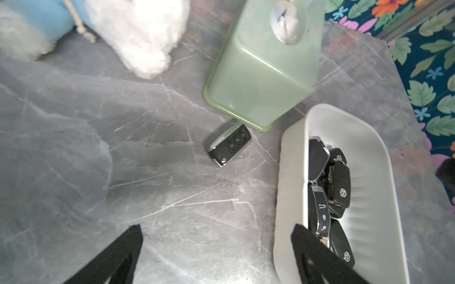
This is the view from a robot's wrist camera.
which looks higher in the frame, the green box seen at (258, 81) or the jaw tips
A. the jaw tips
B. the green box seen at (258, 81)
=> B. the green box seen at (258, 81)
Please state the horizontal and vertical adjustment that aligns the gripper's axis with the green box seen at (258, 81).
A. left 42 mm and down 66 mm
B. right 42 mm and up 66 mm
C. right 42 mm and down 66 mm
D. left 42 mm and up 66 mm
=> B. right 42 mm and up 66 mm
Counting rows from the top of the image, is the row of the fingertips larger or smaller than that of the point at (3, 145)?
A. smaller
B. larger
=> B. larger
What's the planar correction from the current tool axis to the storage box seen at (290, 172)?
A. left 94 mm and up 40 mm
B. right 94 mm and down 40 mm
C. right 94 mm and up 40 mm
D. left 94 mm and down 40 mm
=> B. right 94 mm and down 40 mm
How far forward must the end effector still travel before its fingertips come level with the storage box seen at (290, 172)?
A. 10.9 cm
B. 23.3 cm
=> A. 10.9 cm
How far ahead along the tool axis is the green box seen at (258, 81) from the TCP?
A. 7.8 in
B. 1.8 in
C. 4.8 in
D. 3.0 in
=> C. 4.8 in
